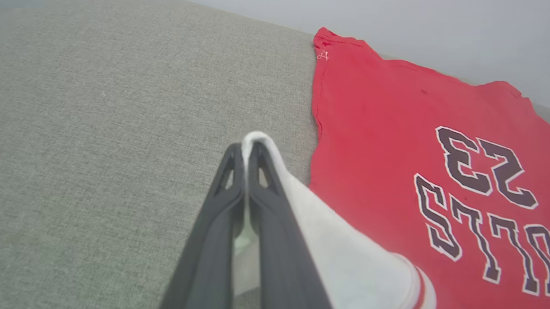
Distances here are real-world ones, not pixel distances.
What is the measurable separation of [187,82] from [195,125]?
6.0 centimetres

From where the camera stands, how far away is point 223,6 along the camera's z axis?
572mm

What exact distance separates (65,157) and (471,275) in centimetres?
29.4

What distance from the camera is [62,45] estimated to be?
262 millimetres

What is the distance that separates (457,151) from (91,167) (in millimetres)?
325

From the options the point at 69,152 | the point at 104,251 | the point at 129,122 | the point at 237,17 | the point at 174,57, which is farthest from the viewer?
the point at 237,17

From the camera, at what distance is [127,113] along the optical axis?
0.221 meters

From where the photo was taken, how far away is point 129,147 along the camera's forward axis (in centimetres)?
20.2

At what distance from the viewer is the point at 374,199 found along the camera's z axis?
0.225 meters

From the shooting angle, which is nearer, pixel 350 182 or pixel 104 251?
pixel 104 251

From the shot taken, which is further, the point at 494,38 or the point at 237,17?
the point at 494,38

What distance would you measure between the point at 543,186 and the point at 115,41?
1.541ft

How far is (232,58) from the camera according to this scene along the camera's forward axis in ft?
1.017

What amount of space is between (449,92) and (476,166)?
138 mm

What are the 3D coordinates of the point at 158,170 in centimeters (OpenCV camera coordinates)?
(-8.2, 1.1, 19.6)

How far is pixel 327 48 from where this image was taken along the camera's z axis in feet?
1.242

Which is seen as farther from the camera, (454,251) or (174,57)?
(174,57)

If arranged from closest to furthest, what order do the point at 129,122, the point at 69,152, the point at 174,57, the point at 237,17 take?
the point at 69,152 → the point at 129,122 → the point at 174,57 → the point at 237,17

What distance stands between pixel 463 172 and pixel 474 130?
8.6 cm

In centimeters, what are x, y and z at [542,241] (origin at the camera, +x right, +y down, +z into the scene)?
(22.2, 7.2, 23.9)

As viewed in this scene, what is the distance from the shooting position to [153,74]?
25.9cm

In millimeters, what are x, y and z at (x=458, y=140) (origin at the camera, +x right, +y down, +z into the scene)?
(193, -15, 300)

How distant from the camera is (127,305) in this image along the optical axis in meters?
0.149
